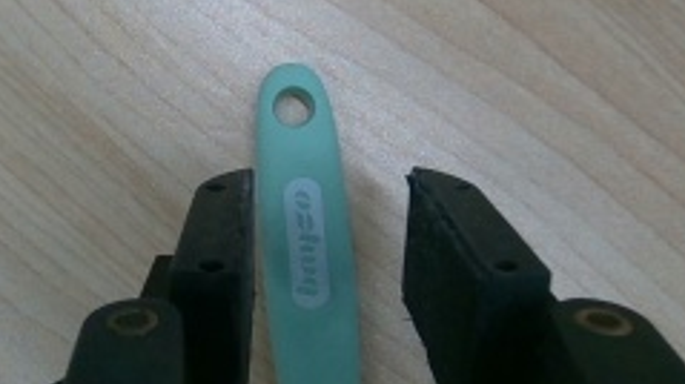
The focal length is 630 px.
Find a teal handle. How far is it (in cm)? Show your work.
Location: (305, 224)
Opposite edges: (268, 299), (353, 290)
Span in the image = sqrt((353 - 268)^2 + (299 - 290)^2) = 85 px
Physical span: about 1.7 cm
Distance from the camera = focal length * physical span / span in the image = 630 * 1.7 / 85 = 12.6 cm
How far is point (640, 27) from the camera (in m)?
0.129
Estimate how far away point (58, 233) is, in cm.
12.5
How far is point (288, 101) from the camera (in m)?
0.127
